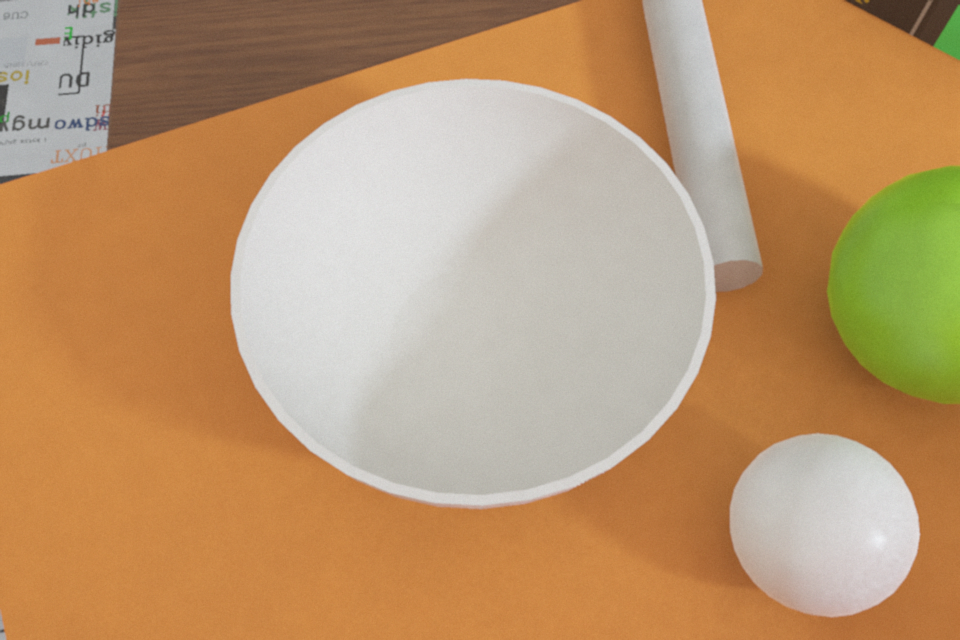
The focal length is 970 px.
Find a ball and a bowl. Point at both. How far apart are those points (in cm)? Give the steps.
Ball: pixel (824, 525), depth ≈ 28.4 cm
Bowl: pixel (472, 293), depth ≈ 37.4 cm
Difference across the image ≈ 12.5 cm
Depth difference = 37.4 - 28.4 = 9.0 cm
Straight-line distance = sqrt(difference across the image^2 + depth difference^2) = sqrt(12.5^2 + 9.0^2) = 15.4 cm
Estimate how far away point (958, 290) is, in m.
0.301
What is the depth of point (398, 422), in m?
0.348
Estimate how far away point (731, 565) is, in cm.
33.2
